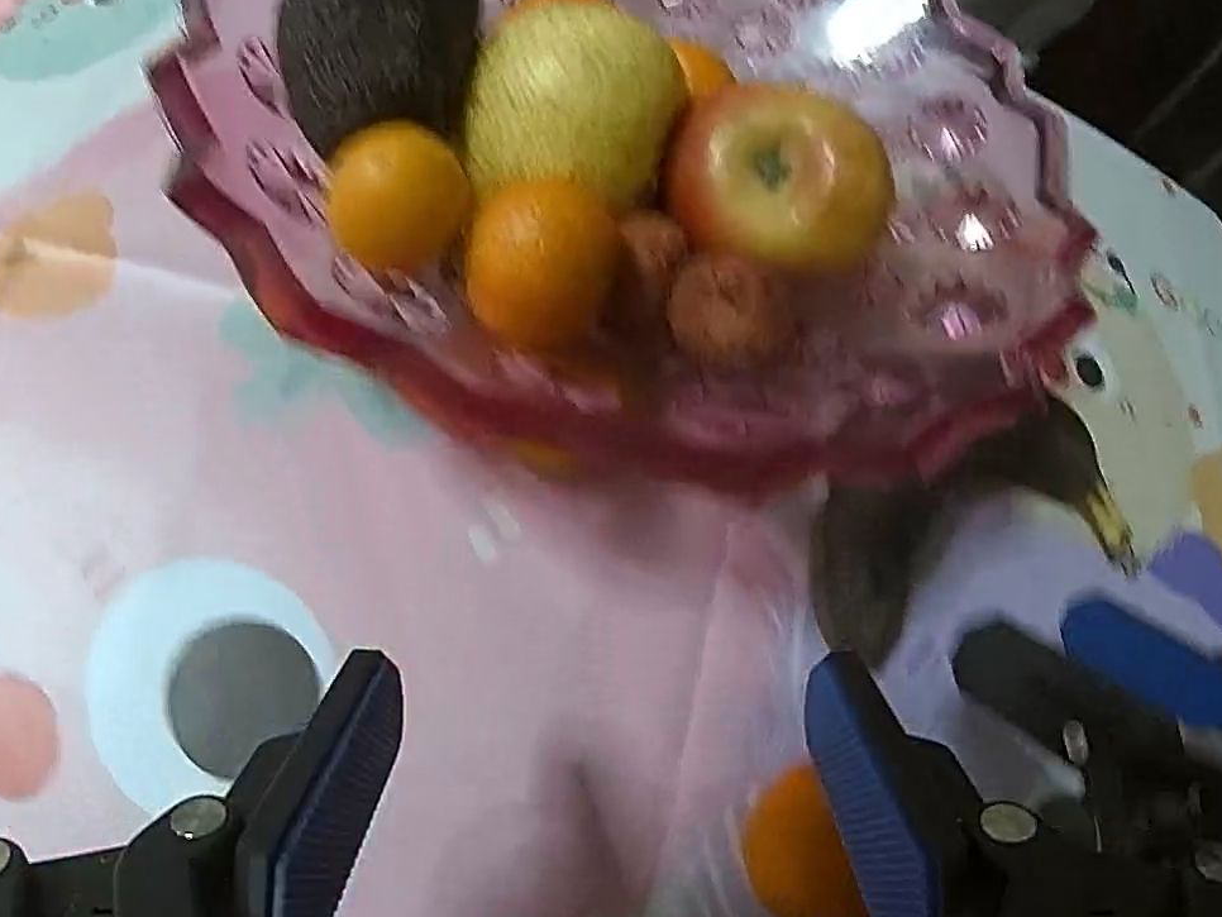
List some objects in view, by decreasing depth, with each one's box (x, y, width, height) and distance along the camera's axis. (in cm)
1. orange fruit: [669, 39, 67, 65]; 21.8 cm
2. red yellow apple: [664, 82, 230, 189]; 18.8 cm
3. brown lychee: [608, 210, 81, 129]; 18.6 cm
4. yellow pear: [462, 0, 225, 210]; 17.6 cm
5. brown lychee: [667, 253, 126, 116]; 17.4 cm
6. orange fruit: [464, 178, 156, 174]; 16.0 cm
7. orange fruit: [326, 120, 146, 153]; 15.4 cm

